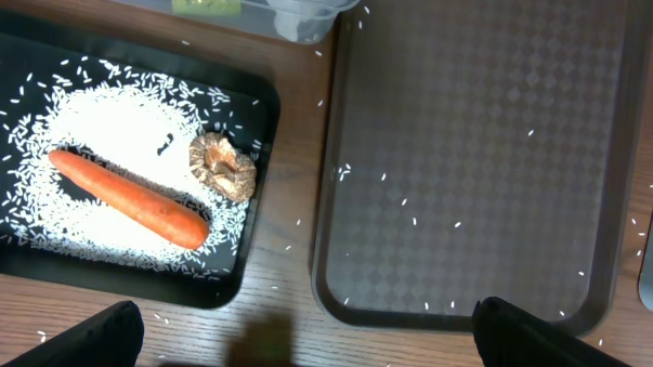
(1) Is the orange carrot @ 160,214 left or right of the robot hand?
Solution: Left.
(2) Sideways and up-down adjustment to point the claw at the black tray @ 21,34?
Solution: Left 23.1 centimeters, then up 6.4 centimeters.
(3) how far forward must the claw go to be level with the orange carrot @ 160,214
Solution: 16.8 centimeters.
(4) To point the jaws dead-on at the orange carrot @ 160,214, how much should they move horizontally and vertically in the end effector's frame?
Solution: Left 11.6 centimeters, then down 6.4 centimeters.
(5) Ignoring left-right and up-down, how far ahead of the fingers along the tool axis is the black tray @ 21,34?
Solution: 23.5 centimeters.
